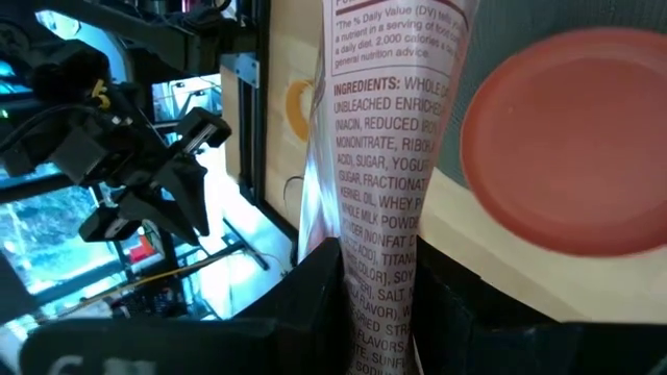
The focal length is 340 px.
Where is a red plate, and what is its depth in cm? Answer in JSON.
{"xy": [568, 145], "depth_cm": 31.3}
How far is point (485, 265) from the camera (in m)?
0.432
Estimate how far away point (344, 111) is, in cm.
8.3
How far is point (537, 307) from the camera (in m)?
0.399
